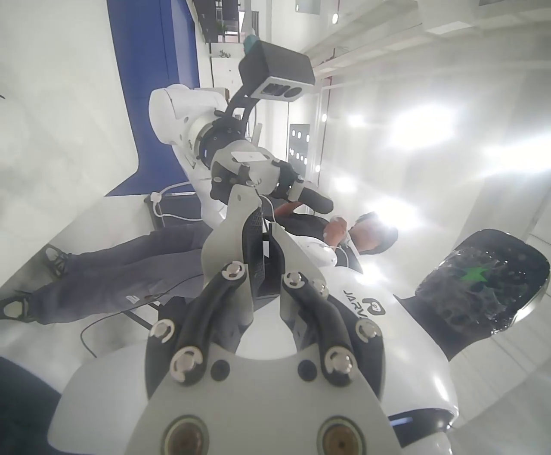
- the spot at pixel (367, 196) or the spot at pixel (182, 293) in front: the spot at pixel (182, 293)
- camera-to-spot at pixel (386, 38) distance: 14 feet
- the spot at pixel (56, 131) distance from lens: 1 foot
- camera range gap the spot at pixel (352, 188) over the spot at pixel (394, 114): 4 feet
